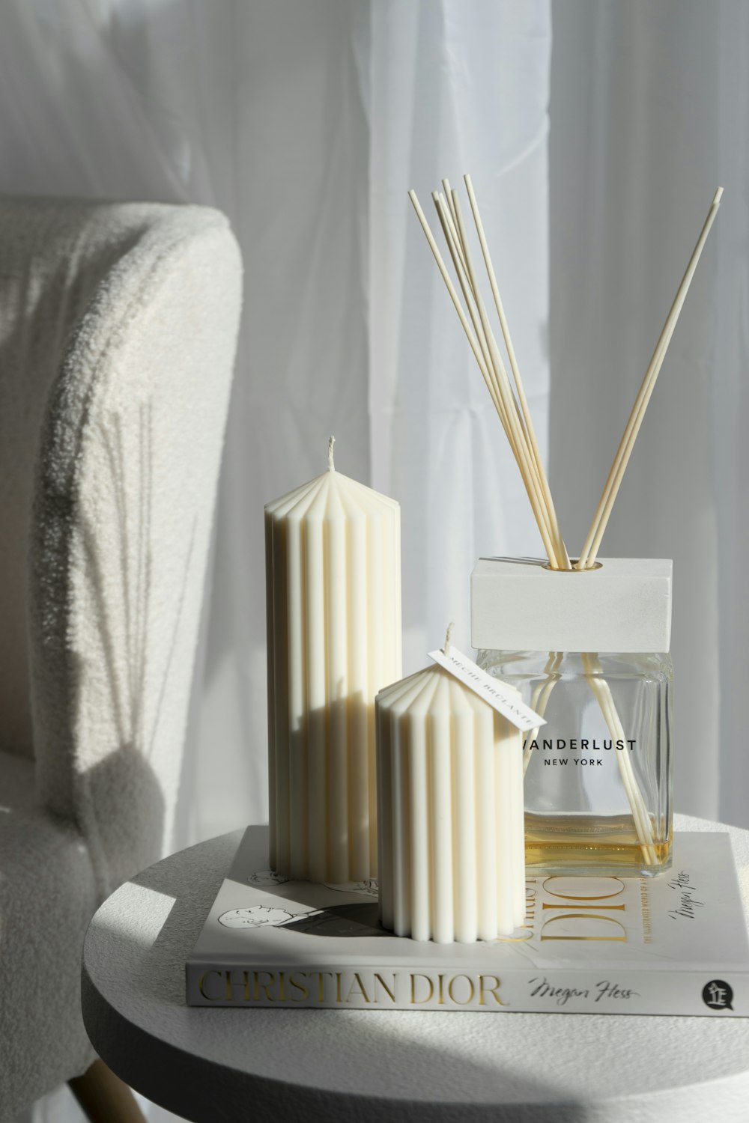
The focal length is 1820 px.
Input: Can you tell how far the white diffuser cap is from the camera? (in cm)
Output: 76.7
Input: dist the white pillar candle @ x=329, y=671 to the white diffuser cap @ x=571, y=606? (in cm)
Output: 10.6
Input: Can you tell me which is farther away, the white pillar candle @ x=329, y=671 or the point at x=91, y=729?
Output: point at x=91, y=729
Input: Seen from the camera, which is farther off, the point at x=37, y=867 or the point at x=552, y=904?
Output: point at x=37, y=867
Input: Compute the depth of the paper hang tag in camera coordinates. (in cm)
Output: 71.7
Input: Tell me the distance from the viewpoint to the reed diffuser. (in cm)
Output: 76.8
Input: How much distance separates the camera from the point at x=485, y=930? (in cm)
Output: 71.6
